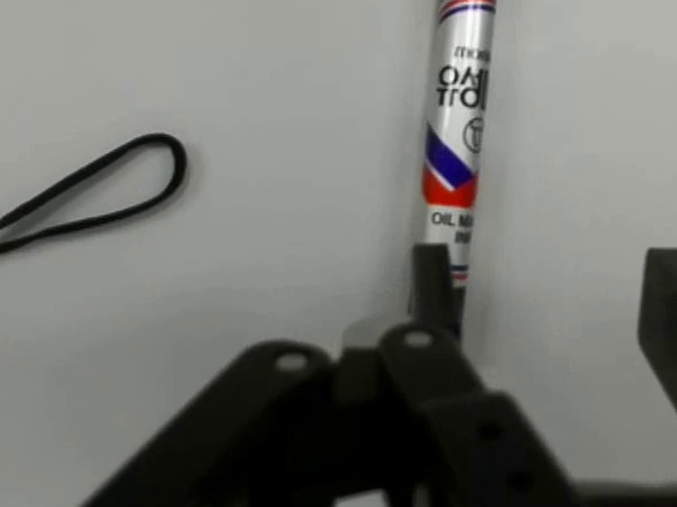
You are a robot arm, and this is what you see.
Operator: How far from the camera would you say the spot at pixel (302, 119) is? Give it in cm.
Robot: 23.9 centimetres
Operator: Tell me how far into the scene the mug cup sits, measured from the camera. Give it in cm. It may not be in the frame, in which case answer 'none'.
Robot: none
Operator: Can you see the marker? Write 1 for yes and 0 for no.
Robot: 1
